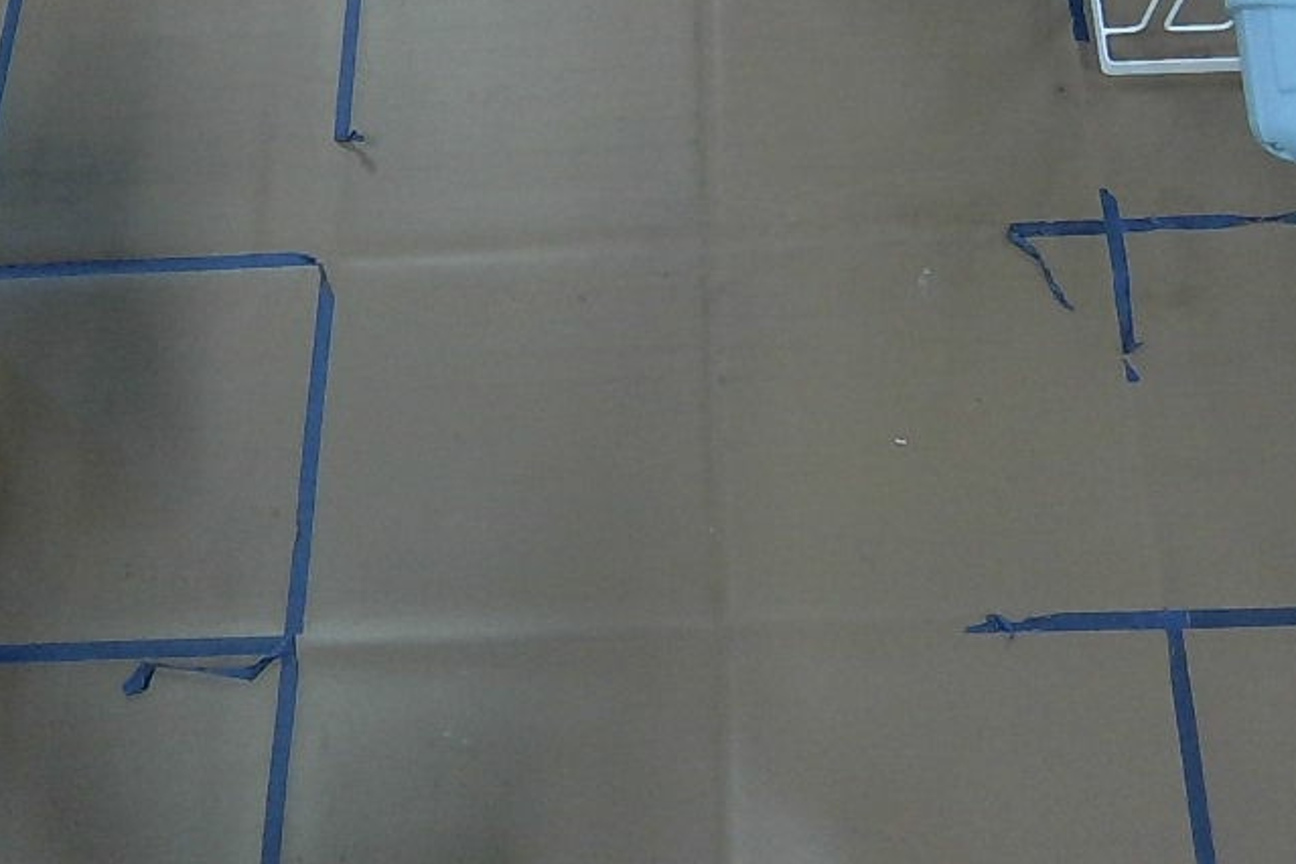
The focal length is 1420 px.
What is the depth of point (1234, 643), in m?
0.770
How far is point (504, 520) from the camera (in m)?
0.820
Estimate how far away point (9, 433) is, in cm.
86.1
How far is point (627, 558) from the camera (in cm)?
80.4
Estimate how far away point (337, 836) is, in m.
0.755
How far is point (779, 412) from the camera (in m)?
0.835
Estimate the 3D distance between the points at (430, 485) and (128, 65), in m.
0.375
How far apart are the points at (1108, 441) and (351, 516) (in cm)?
44.3
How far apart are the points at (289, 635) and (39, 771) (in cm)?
14.8
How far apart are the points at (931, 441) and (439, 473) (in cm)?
28.9
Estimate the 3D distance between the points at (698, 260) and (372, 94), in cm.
25.2
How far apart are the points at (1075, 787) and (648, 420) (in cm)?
30.6
